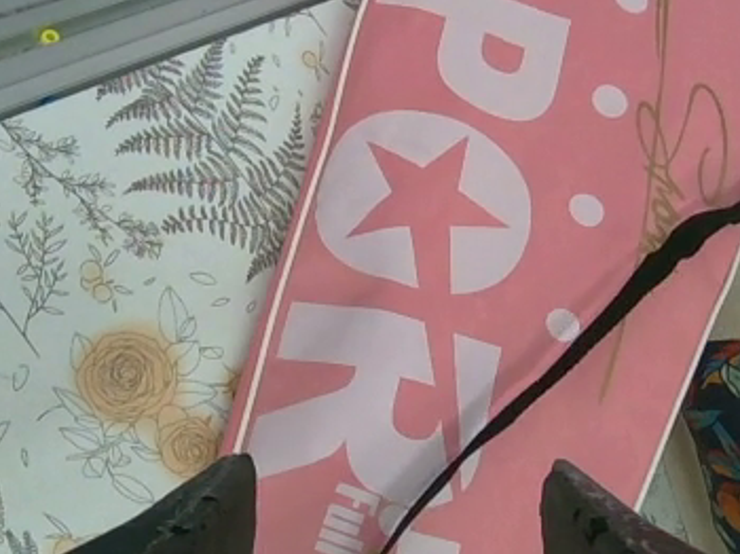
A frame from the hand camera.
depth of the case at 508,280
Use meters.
0.376m.
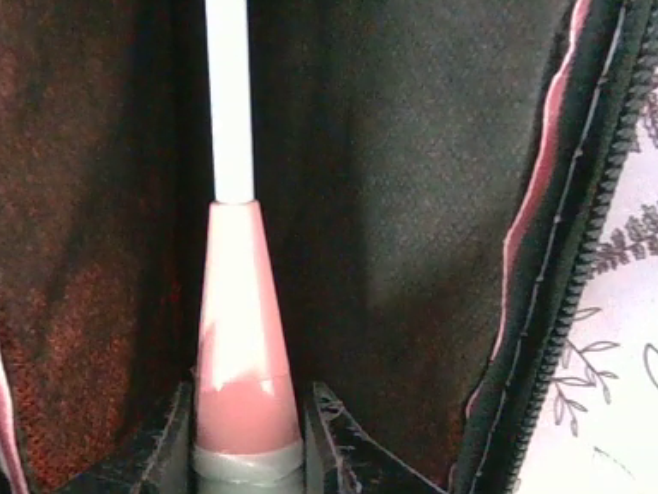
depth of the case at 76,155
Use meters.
0.116m.
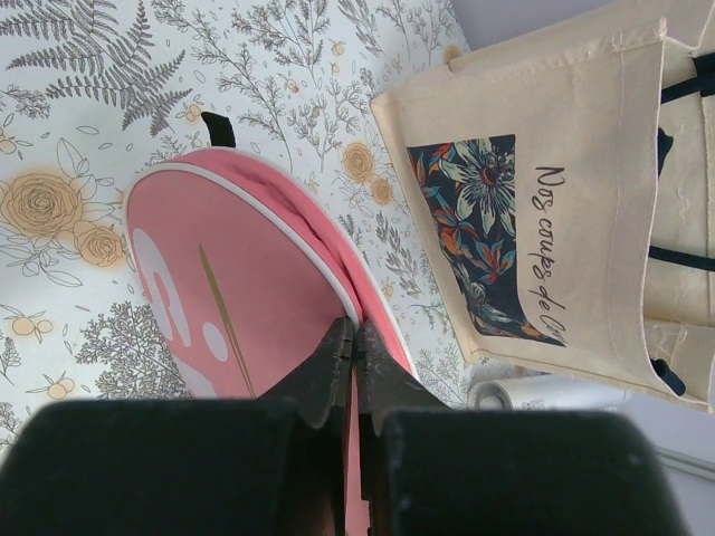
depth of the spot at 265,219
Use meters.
0.156m.
